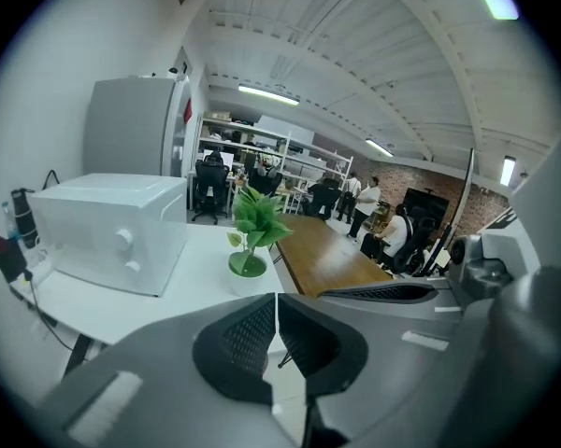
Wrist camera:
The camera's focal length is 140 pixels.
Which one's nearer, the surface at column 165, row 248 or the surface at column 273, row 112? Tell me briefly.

That would be the surface at column 165, row 248.

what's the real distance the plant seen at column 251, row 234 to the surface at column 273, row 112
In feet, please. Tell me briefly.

~12.9 feet

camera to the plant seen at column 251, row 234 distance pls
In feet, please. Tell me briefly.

About 1.0 feet from the camera.

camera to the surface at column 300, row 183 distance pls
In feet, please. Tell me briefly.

About 11.4 feet from the camera.

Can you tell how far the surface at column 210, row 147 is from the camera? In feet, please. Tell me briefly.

Approximately 9.3 feet.

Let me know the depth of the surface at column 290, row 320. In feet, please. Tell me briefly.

0.3 feet, roughly.

